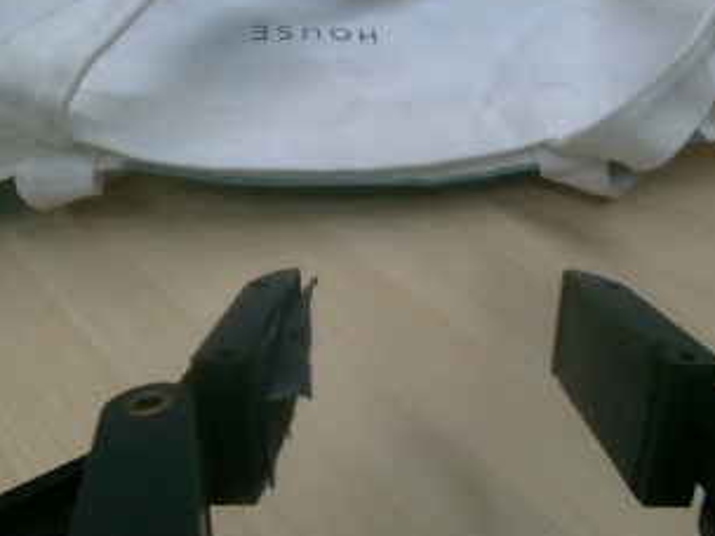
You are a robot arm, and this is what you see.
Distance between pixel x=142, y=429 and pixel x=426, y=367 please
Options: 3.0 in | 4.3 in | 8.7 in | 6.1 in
4.3 in
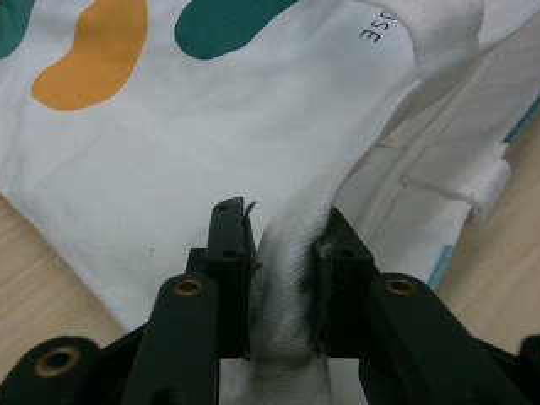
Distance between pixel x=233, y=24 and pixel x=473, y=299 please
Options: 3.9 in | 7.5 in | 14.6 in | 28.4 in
7.5 in
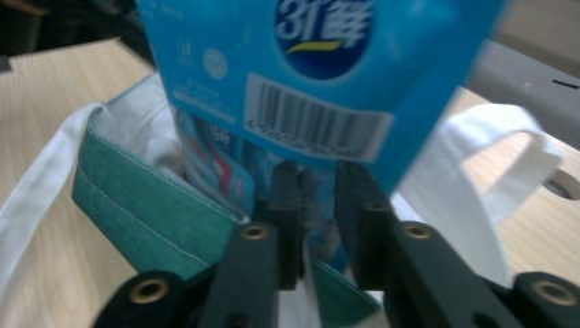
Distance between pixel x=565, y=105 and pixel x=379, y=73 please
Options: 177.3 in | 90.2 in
90.2 in
